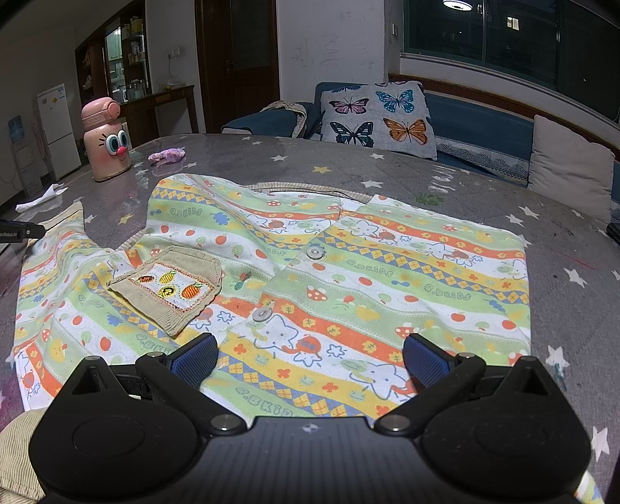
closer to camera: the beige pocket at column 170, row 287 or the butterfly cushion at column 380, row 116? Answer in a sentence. Comparing the beige pocket at column 170, row 287 and the butterfly cushion at column 380, row 116, the smaller distance from the camera belongs to the beige pocket.
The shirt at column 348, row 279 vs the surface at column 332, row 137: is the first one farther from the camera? no
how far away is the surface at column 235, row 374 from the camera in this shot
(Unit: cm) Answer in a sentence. The range from the camera to the surface at column 235, row 374 is 13.7 centimetres.
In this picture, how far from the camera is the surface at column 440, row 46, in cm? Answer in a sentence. From the viewpoint of this photo, the surface at column 440, row 46 is 165.1 centimetres away.
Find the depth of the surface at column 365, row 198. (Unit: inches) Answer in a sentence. Seen from the camera, the surface at column 365, row 198 lies at a depth of 11.5 inches.
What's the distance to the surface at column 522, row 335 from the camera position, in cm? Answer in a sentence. The distance from the camera to the surface at column 522, row 335 is 13.7 centimetres.
